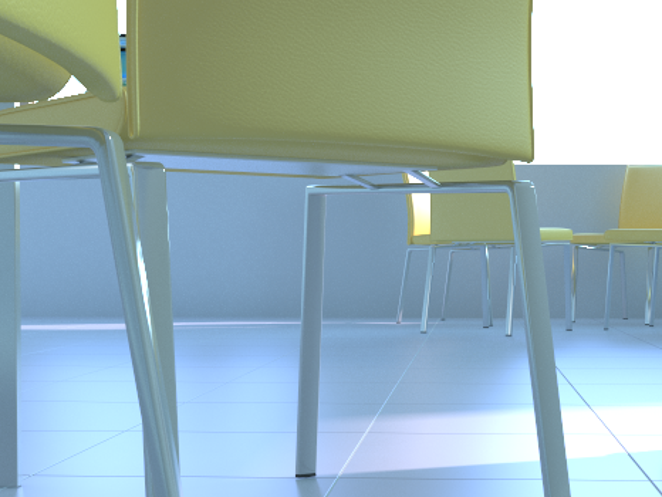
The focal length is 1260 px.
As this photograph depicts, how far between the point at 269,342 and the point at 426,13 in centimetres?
301

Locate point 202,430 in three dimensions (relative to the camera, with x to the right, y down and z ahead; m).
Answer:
(-0.19, 0.27, 1.84)

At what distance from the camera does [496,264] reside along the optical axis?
5828 mm

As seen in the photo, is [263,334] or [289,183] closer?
[263,334]

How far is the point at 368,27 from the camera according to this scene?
97cm

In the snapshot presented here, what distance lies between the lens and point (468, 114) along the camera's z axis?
102 cm

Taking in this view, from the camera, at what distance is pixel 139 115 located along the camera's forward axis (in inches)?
35.4

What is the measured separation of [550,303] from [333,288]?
40.0 inches

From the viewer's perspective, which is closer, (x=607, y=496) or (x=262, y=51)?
(x=262, y=51)

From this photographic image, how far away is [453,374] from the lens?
9.14 ft

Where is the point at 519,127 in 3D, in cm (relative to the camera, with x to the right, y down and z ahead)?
(16, -10, 106)

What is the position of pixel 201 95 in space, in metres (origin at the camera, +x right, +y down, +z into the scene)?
(-0.09, -0.11, 0.91)

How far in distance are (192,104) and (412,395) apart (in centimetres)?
149

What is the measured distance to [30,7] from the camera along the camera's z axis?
52 cm

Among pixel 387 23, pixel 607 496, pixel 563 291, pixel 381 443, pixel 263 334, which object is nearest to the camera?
pixel 387 23

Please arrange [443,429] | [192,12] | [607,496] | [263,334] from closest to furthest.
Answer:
[192,12], [607,496], [443,429], [263,334]

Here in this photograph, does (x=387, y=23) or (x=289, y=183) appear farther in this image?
(x=289, y=183)

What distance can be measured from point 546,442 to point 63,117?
1.54 feet

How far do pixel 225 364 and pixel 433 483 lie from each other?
176 cm

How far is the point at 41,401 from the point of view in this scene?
227 cm

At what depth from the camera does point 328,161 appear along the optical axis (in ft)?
3.54

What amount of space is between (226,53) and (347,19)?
0.34 ft

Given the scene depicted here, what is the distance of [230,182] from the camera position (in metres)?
5.97
